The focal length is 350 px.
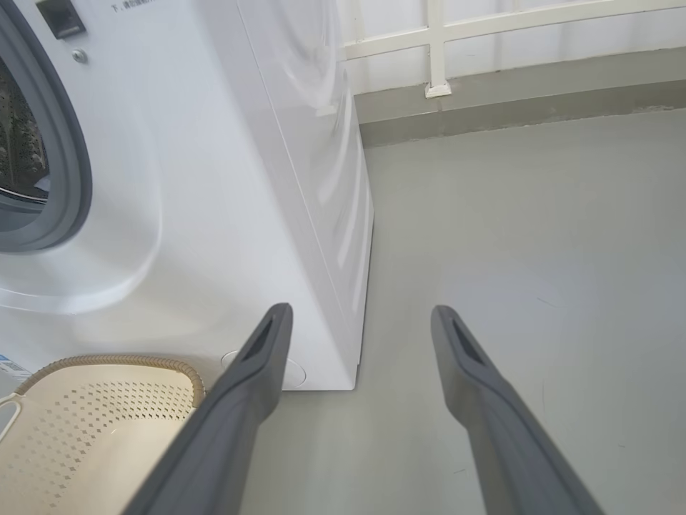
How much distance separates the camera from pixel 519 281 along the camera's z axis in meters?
0.547

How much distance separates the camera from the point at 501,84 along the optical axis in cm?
93.8

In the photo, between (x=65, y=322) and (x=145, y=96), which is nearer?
(x=145, y=96)

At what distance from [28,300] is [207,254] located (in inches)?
11.13

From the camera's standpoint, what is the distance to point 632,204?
1.983 feet

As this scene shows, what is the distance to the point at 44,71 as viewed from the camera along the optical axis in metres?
0.229

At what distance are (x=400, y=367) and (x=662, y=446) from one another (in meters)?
0.296

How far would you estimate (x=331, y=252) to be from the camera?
1.265 ft

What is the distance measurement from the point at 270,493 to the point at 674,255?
663mm

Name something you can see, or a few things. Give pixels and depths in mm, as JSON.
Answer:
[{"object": "basket", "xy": [108, 359], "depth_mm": 448}]

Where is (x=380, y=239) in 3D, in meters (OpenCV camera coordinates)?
(0.075, -0.036, 0.693)

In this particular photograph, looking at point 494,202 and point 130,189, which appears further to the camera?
point 494,202

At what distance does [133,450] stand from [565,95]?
1123mm

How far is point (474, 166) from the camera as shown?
0.801 metres

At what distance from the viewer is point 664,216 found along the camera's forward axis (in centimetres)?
56.7

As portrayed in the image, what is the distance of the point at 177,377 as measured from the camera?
1.392 feet

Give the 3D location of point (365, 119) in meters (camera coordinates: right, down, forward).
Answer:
(0.061, -0.370, 0.936)

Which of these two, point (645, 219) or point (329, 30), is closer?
point (329, 30)
